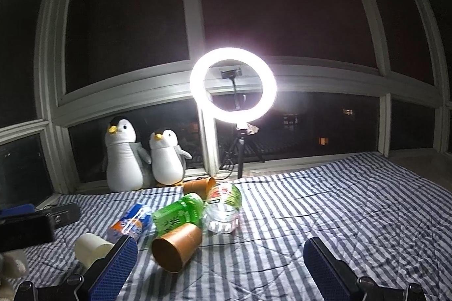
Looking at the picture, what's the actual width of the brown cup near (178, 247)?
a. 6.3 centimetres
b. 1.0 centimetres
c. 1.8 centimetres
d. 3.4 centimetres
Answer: a. 6.3 centimetres
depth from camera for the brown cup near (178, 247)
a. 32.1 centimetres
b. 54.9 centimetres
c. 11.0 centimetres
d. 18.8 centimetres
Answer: a. 32.1 centimetres
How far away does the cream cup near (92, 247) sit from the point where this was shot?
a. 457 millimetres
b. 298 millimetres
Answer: b. 298 millimetres
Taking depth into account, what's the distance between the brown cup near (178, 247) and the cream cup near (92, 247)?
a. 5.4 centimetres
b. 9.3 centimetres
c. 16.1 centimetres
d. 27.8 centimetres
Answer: c. 16.1 centimetres
